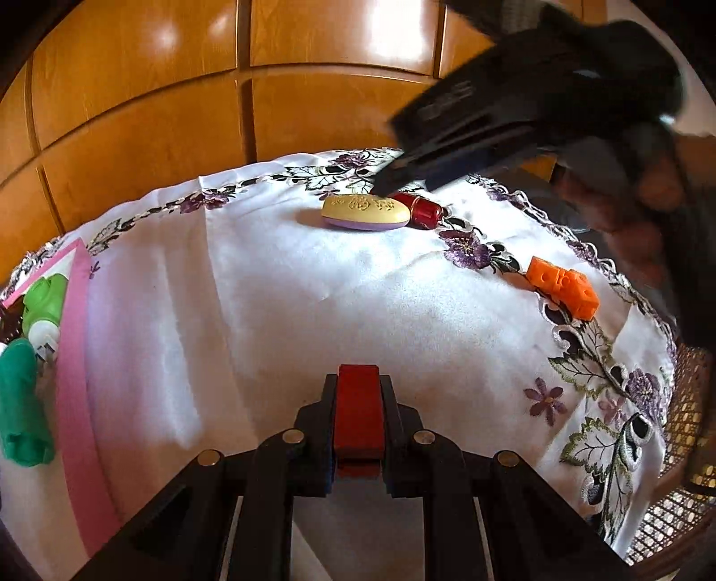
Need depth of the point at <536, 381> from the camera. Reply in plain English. The camera sees the point at <536, 381> at a depth of 12.9 centimeters.
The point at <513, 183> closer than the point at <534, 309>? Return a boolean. False
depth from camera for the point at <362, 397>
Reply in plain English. Looking through the camera, the point at <362, 397> is about 9.3 centimeters away.
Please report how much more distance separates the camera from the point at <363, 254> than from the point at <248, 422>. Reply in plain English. Behind the point at <248, 422>, at a greater camera distance, sits the point at <363, 254>, by 9.4 centimeters.
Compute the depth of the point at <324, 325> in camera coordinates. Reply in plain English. From where the picture was taken, the point at <324, 325> is about 15.1 centimeters away.
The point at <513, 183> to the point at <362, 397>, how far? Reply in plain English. The estimated distance from the point at <362, 397> to the point at <513, 183> is 48.9 centimeters.
